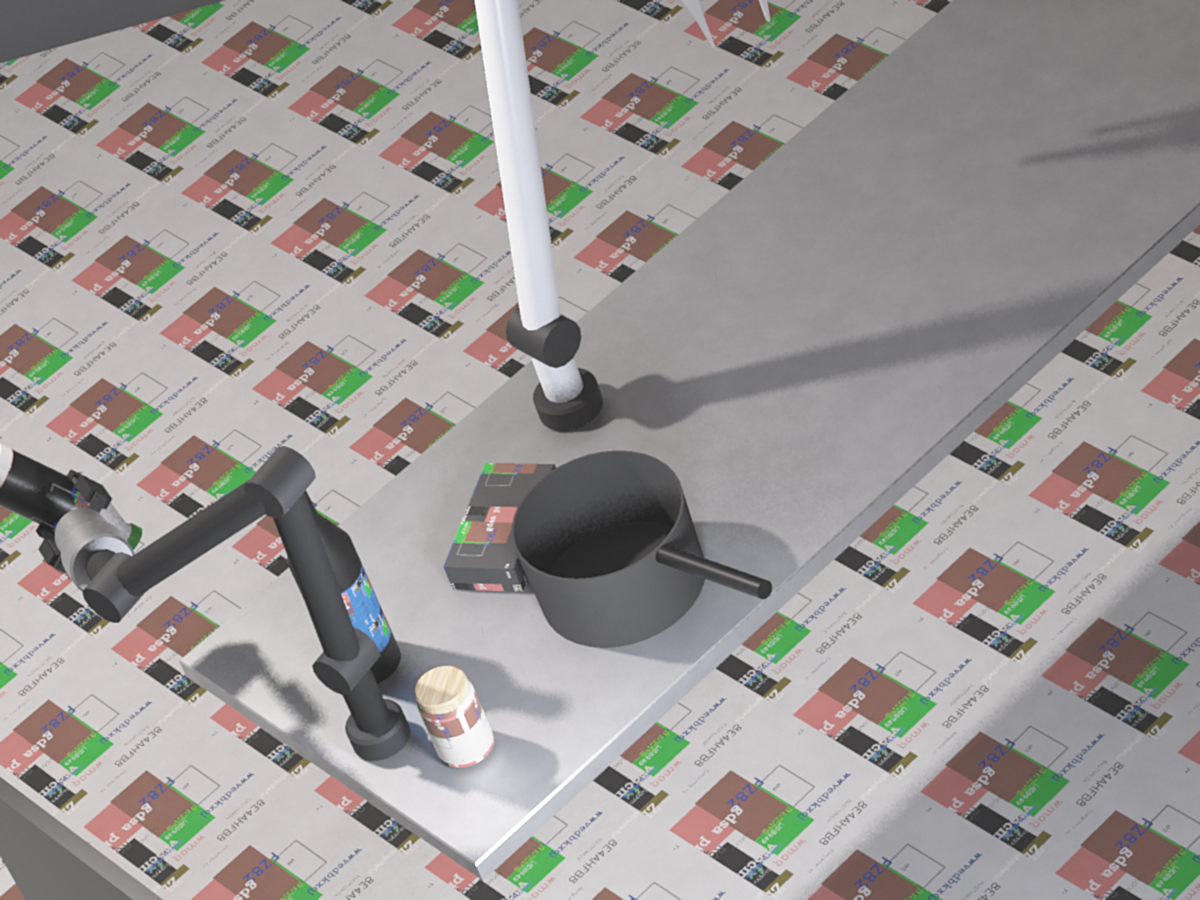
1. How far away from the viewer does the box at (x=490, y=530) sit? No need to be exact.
It's about 4.6 m away.
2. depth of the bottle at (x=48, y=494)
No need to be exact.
It's about 4.5 m away.
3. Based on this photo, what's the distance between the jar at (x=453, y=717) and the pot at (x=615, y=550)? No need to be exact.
Estimated: 0.3 m.
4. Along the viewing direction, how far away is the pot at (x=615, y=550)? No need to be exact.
Close to 4.6 m.
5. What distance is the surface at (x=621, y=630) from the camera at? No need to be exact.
4.5 m, roughly.
